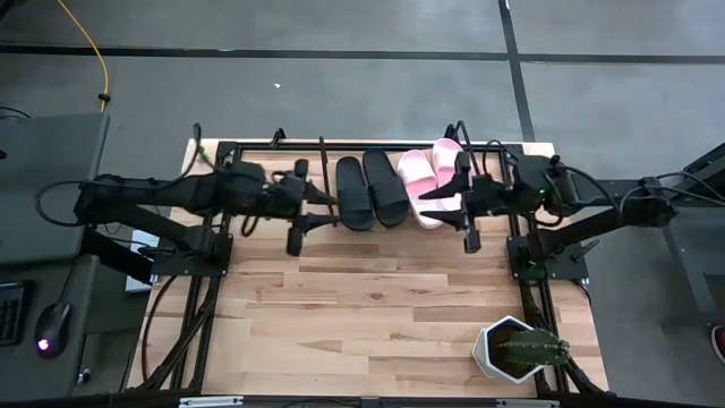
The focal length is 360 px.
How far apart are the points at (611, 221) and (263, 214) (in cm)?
72.9
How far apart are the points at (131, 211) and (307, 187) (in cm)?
39.1
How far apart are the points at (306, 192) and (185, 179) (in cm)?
21.9
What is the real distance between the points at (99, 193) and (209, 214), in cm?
19.7
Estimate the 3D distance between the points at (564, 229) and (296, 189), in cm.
65.1
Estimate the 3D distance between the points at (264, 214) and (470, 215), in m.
0.372
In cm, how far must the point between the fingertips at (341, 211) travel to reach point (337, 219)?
2.4
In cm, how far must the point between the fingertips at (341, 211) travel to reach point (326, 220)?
4.1
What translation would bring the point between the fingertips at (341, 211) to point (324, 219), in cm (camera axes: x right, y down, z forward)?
-3.1, 1.5, -2.8
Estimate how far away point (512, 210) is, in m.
0.627
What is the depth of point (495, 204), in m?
0.572
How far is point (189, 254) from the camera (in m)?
0.913
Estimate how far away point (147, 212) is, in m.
0.798
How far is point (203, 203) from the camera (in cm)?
63.2
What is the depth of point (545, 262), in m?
0.910
